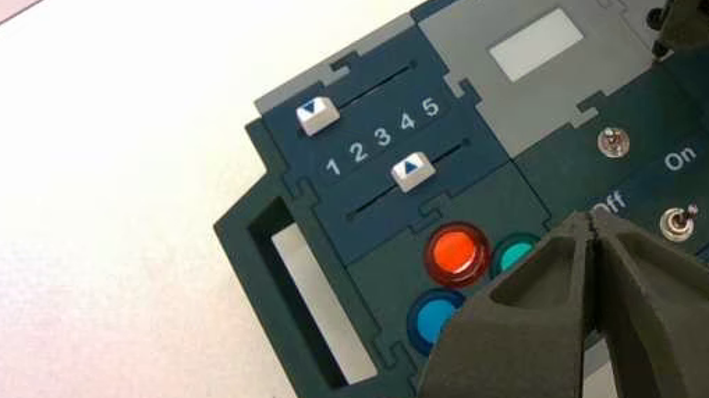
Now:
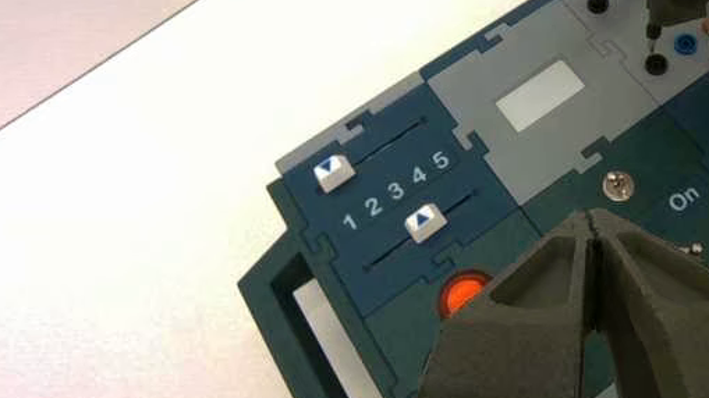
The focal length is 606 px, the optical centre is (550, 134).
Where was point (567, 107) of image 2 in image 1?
[564, 58]
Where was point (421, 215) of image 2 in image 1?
[409, 163]
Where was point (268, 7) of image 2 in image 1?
out of view
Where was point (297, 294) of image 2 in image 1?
[276, 238]
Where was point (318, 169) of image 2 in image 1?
[300, 110]
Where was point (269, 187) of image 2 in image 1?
[248, 127]
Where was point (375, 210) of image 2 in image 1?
[360, 156]
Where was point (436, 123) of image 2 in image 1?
[426, 68]
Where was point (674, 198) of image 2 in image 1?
[670, 157]
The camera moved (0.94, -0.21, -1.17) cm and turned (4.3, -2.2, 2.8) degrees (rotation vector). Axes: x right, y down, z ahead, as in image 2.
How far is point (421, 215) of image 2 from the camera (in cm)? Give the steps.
Match in image 1: (409, 163)
Lens distortion: small
Corrected for the turn = (409, 163) rotated by (-4.3, 2.2, -2.8) degrees = (435, 215)
Shift in x = 435 - 421 = 14 px
Pixels from centre = 435 - 550 = -115 px
Depth = (focal length * move right - pixels from centre * move ahead) / shift = (606 * 0.94 - (-115) * (-1.17)) / 14 = (569.64 - 134.55) / 14 = 435.09 / 14 = 31.1 cm
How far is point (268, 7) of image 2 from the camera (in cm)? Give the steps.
Match in image 1: out of view, so can't triangulate
Estimated depth: about 47.2 cm
